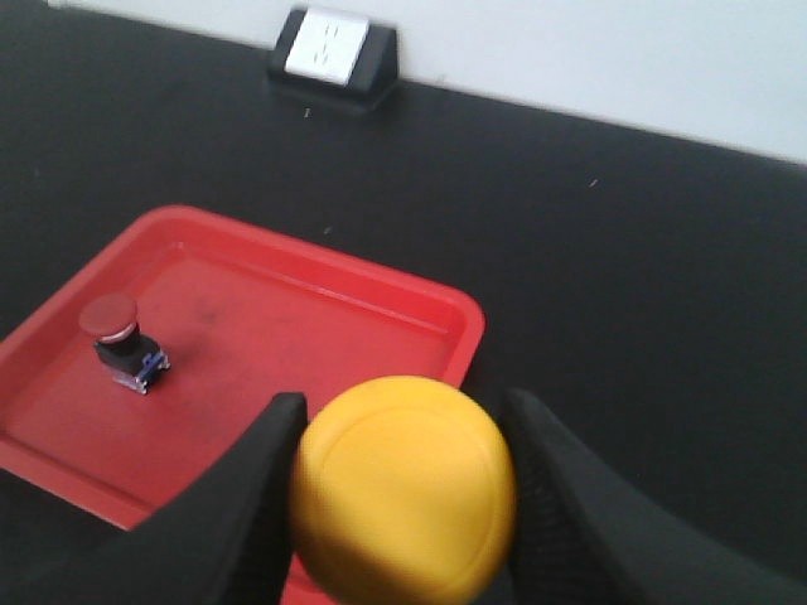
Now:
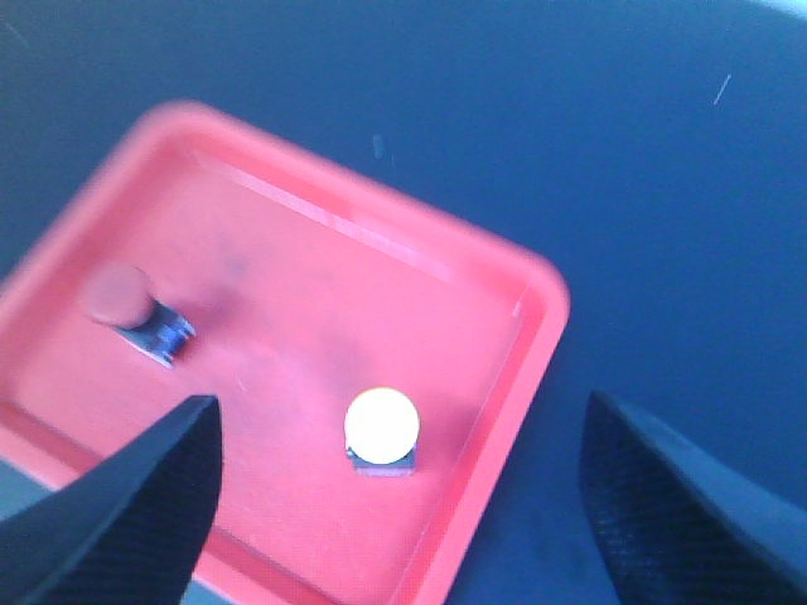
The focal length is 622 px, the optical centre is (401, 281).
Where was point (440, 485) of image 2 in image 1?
hidden
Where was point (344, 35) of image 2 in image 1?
[301, 157]
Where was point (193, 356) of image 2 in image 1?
[166, 385]
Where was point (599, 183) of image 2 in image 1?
[507, 244]
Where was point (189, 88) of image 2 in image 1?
[174, 197]
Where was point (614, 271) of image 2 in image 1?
[524, 305]
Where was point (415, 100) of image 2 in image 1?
[357, 196]
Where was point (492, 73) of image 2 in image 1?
[418, 176]
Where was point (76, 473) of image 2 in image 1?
[60, 468]
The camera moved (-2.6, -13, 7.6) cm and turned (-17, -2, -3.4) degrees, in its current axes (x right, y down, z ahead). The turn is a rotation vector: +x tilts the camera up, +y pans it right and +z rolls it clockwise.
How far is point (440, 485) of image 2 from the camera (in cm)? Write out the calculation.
Match in image 1: hidden, so can't triangulate
Estimated depth ≈ 39.5 cm
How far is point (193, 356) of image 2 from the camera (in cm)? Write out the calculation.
Match in image 1: (166, 385)
Lens distortion: small
Corrected for the turn = (166, 385) rotated by (17, 2, 3.4) degrees = (191, 186)
Parallax in y = 186 - 356 = -170 px
Pixels from centre = 186 - 281 = -95 px
Depth = (focal length × move down - pixels from centre × move ahead) / parallax = (622 × (-13) - (-95) × 7.6) / (-170) = (-8086 - (-722)) / (-170) = -7364 / (-170) = 43.3 cm
